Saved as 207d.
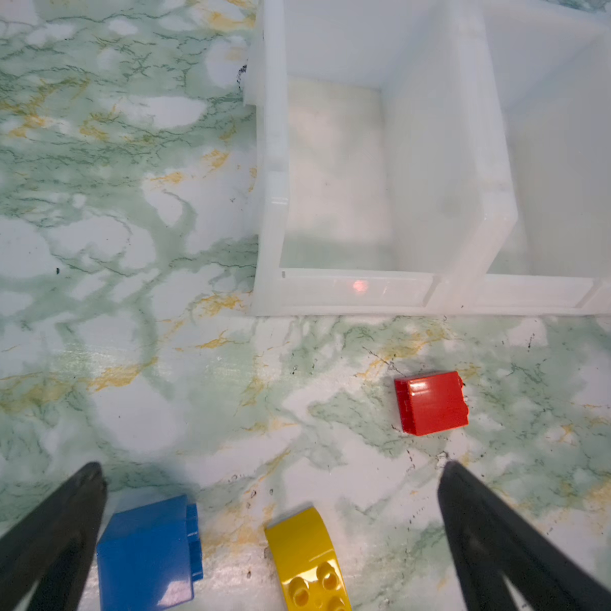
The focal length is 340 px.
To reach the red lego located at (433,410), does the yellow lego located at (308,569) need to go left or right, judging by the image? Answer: right
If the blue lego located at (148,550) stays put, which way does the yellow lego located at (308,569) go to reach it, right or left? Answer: left
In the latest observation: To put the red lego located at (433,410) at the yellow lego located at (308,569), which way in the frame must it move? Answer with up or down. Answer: down
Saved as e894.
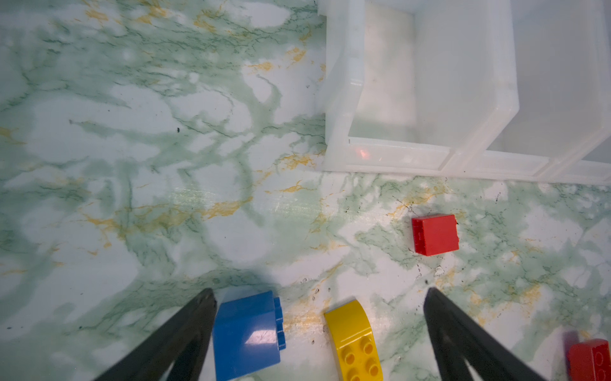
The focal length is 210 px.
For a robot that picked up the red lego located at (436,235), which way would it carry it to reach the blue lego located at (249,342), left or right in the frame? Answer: left
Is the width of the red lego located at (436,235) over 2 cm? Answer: Yes
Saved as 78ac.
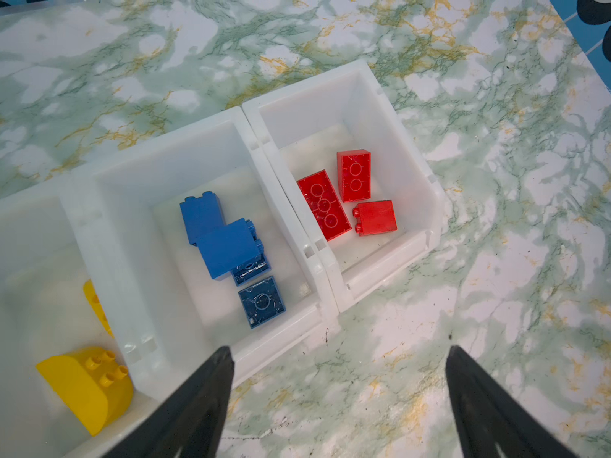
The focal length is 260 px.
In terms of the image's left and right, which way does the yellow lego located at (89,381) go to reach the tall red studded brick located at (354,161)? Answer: right
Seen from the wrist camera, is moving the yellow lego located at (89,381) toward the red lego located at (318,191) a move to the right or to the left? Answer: right
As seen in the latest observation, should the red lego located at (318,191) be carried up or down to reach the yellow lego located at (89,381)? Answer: down
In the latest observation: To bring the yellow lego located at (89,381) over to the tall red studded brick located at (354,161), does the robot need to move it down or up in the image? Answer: up
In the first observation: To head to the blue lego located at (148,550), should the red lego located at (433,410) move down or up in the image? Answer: down
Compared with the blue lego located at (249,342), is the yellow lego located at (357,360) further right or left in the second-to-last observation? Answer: right
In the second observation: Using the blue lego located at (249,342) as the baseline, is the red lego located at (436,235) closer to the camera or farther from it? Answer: farther
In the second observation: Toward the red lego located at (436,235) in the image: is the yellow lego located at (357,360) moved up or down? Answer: up
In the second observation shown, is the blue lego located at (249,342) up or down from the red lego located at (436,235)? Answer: down
